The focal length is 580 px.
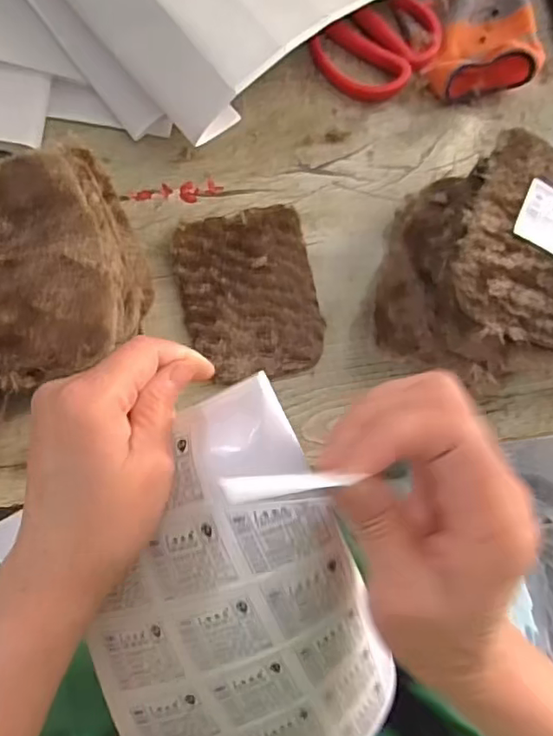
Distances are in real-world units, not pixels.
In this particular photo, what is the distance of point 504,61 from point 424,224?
0.192 metres

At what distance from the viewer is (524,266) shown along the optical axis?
1.199 feet

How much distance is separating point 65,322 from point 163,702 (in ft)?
0.657

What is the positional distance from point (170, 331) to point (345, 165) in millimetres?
195

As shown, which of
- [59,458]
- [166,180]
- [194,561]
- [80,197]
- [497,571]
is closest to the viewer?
[497,571]

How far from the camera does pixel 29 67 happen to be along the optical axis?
44.6cm

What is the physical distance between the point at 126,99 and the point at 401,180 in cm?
21.6

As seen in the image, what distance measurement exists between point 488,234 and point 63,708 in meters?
0.385

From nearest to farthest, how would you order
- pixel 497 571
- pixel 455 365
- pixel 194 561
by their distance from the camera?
pixel 497 571
pixel 194 561
pixel 455 365

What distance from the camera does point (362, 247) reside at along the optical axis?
0.448 meters

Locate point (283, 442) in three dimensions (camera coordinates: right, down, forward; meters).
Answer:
(0.003, 0.031, 0.234)

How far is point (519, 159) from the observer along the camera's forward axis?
0.381 metres

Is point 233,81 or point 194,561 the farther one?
point 233,81

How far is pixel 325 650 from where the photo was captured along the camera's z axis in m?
0.272

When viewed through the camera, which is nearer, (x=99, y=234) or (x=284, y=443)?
(x=284, y=443)

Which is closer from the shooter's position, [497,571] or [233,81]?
[497,571]

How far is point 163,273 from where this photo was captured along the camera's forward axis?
41.2 centimetres

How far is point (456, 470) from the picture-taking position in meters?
0.191

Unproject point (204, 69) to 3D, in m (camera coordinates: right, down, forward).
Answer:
(-0.049, -0.198, 0.403)

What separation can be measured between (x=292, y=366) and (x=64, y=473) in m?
0.206

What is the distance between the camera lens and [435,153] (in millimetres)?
478

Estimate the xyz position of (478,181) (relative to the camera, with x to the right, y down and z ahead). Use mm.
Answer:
(124, -114, 384)

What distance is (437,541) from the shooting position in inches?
7.81
